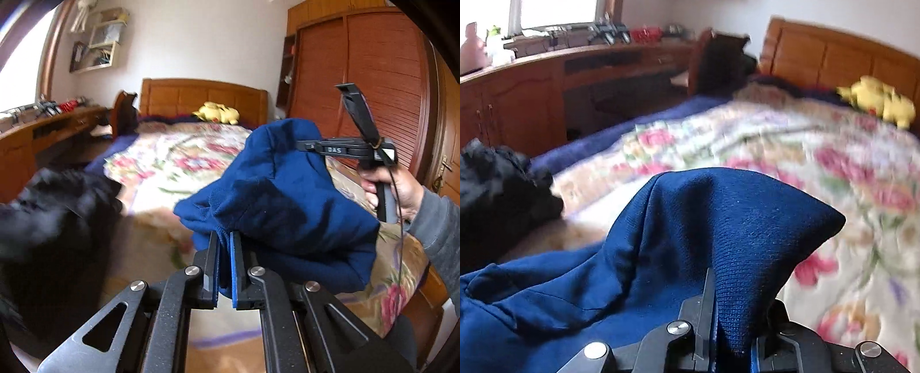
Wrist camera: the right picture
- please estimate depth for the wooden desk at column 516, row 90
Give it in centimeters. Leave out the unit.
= 91.1
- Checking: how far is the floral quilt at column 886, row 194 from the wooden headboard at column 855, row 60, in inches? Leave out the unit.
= 42.8
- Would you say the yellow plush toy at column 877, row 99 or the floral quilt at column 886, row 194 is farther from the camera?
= yellow plush toy
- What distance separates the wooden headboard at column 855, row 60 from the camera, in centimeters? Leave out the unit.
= 124.2
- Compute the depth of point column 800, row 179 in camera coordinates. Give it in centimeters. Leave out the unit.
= 63.9
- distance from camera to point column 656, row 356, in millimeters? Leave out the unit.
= 64
